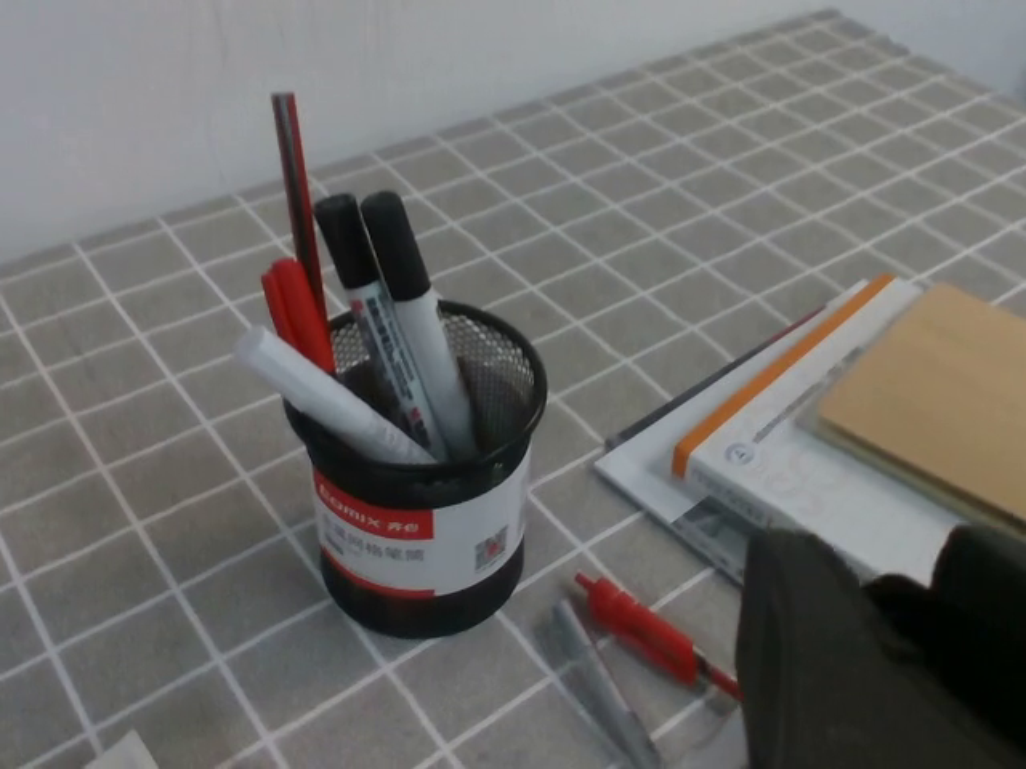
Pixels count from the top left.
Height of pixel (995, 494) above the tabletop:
3.2 centimeters
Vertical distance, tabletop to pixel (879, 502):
2.1 centimeters
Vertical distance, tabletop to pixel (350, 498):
7.4 centimeters
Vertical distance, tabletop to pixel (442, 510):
7.4 centimeters
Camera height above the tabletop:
32.0 centimeters
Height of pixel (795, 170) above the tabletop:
0.0 centimeters
